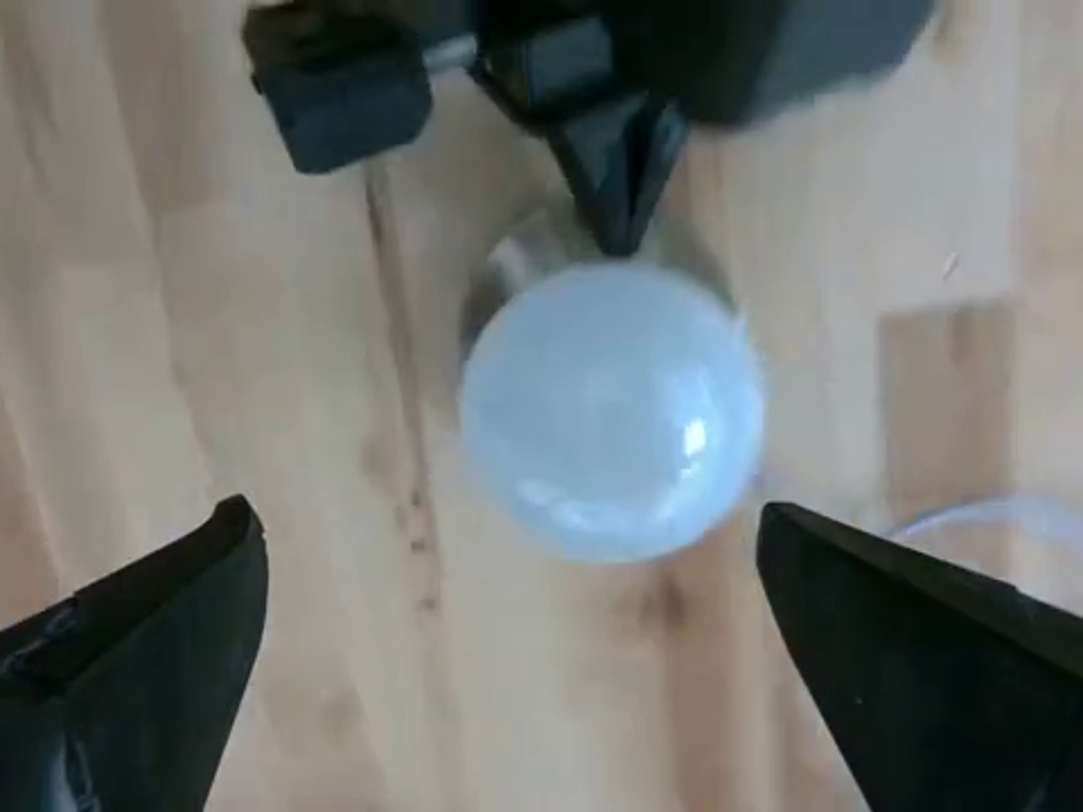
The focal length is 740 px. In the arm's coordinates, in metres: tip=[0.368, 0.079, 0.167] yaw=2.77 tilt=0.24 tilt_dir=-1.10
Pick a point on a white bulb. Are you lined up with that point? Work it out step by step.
White bulb: pixel (610, 373)
Spot straight below the gripper: (541, 443)
Error right in the image ~ 0.015 m
Error up in the image ~ 0.017 m
Image right, in the arm's axes = (cos(yaw), sin(yaw)) = (cos(2.77), sin(2.77)) = (-0.932, 0.363)
Image up, in the arm's axes = (-sin(yaw), cos(yaw)) = (-0.363, -0.932)
Move = error right * image right + error up * image up = 0.015 * (-0.932, 0.363) + 0.017 * (-0.363, -0.932) = (-0.020, -0.010) m
Goal = tip + move = (0.368, 0.079) + (-0.020, -0.010) = (0.348, 0.069) m
Distance to move = sqrt((-0.020)**2 + (-0.010)**2) = 0.022 m
Lined up (within 0.02 m)? 0.022 >= 0.02, so no
